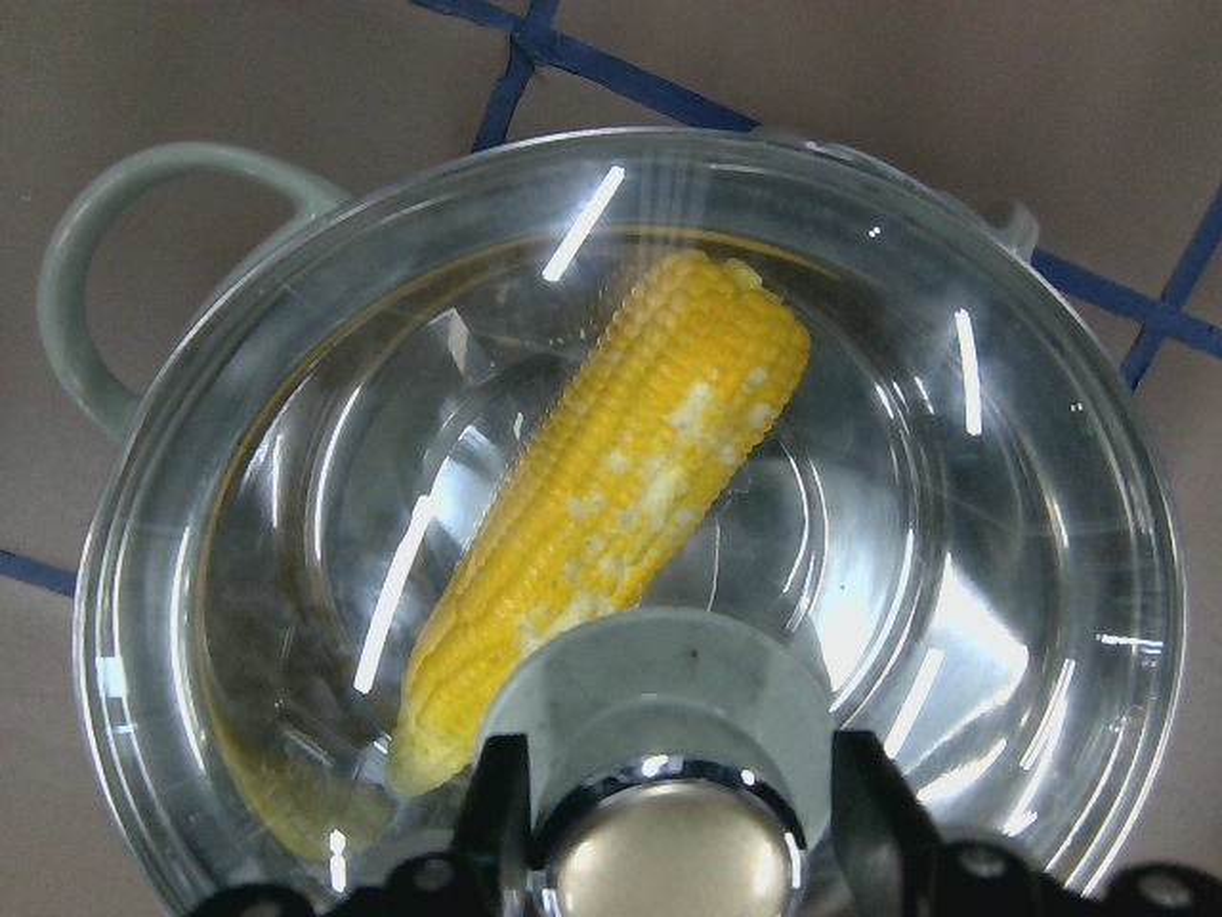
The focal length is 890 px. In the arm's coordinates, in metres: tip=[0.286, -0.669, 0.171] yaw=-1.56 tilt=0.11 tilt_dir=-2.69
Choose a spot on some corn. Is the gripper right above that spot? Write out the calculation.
Corn: pixel (694, 367)
Going straight down, the gripper lands at: (680, 778)
Gap right in the image ≈ 0.013 m
Gap up in the image ≈ 0.066 m
Image right, in the arm's axes = (cos(yaw), sin(yaw)) = (cos(-1.56), sin(-1.56)) = (0.011, -1.000)
Image up, in the arm's axes = (-sin(yaw), cos(yaw)) = (1.000, 0.011)
Move = gap right × image right + gap up × image up = 0.013 × (0.011, -1.000) + 0.066 × (1.000, 0.011) = (0.066, -0.012) m
New position = tip + move = (0.286, -0.669) + (0.066, -0.012) = (0.352, -0.681) m
Distance to move = √(0.066² + (-0.012)²) = 0.067 m
Lined up (within 0.02 m)? 0.067 ≥ 0.02, so no
